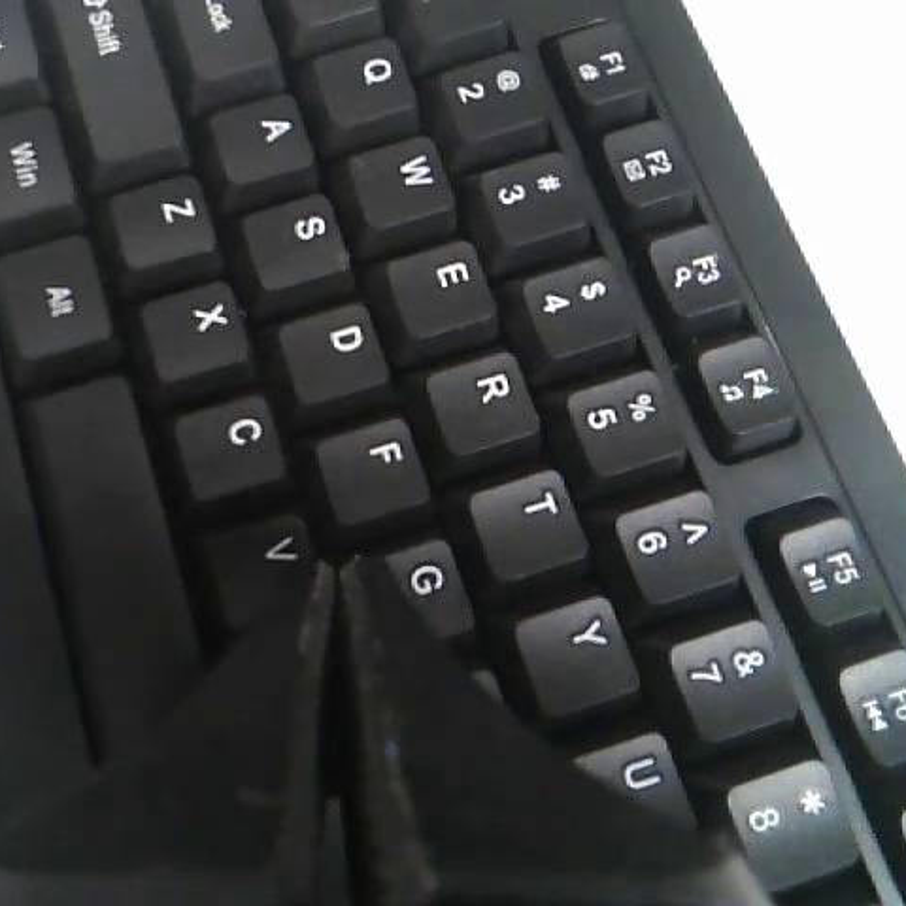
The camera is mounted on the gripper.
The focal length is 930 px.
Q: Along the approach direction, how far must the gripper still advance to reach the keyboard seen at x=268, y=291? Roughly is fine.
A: 4 centimeters.
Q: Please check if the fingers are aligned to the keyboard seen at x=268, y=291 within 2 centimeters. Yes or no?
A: No.
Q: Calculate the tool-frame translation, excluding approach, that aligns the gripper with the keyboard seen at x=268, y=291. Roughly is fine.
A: Left 1 centimeter, up 4 centimeters.
